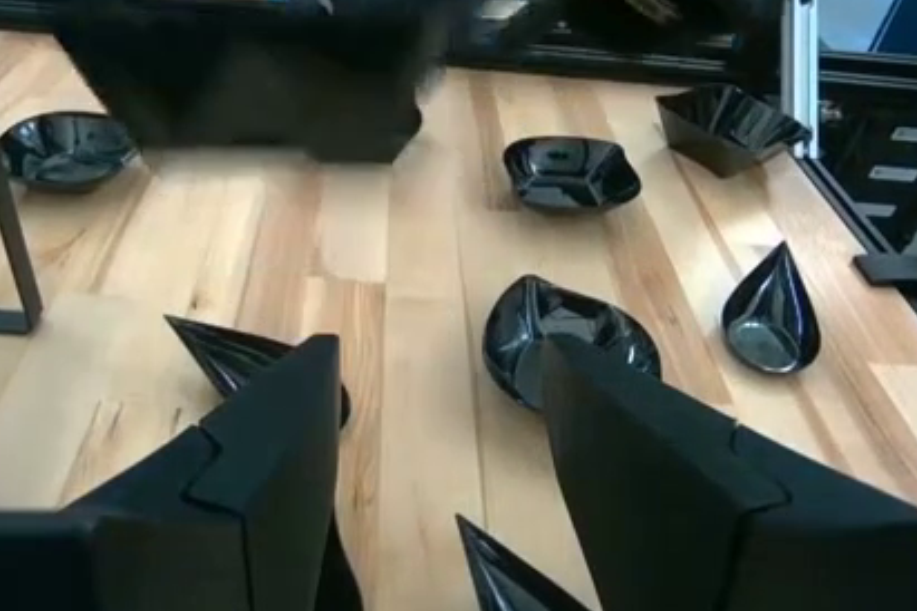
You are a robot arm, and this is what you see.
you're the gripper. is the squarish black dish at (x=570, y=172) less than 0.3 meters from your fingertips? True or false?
false
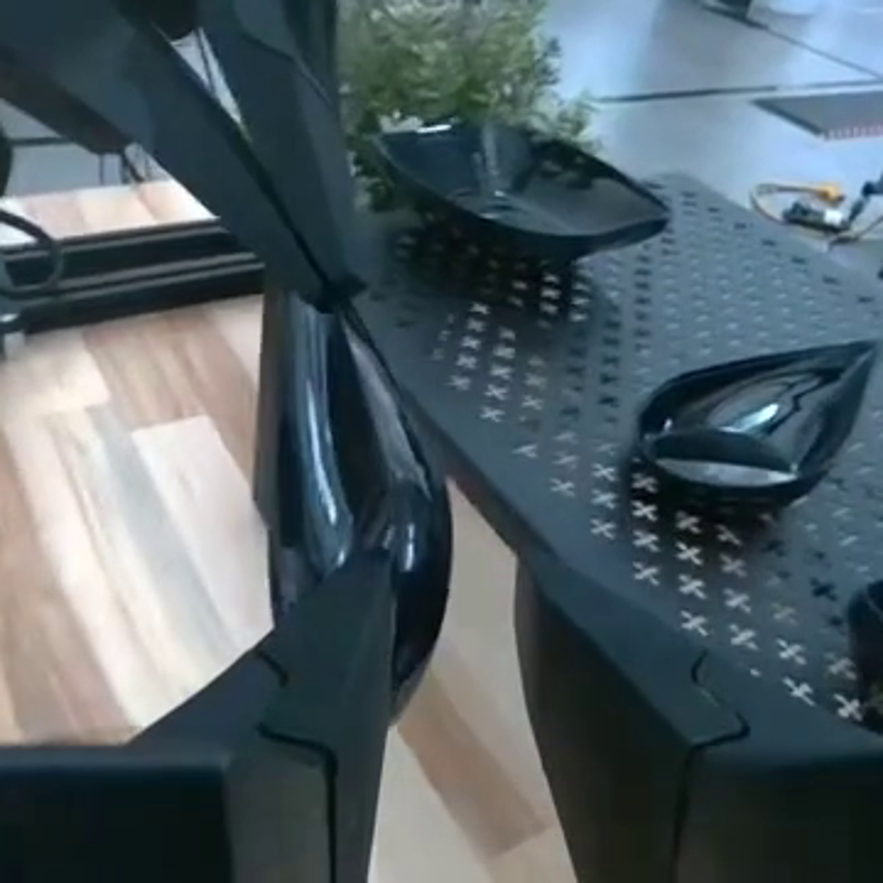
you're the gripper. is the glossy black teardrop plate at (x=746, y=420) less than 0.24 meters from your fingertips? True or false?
true
